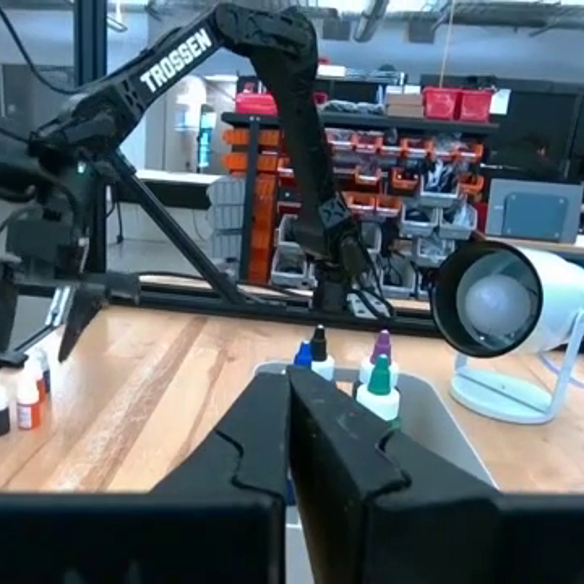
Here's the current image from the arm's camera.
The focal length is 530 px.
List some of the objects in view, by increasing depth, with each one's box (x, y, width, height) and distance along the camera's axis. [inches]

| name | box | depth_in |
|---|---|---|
| small dropper bottle | [359, 329, 40, 59] | 14.8 |
| red storage bin | [457, 89, 38, 34] | 85.1 |
| red storage bin | [423, 88, 38, 32] | 85.6 |
| orange storage bin | [459, 175, 26, 21] | 86.3 |
| orange storage bin | [391, 169, 28, 27] | 87.8 |

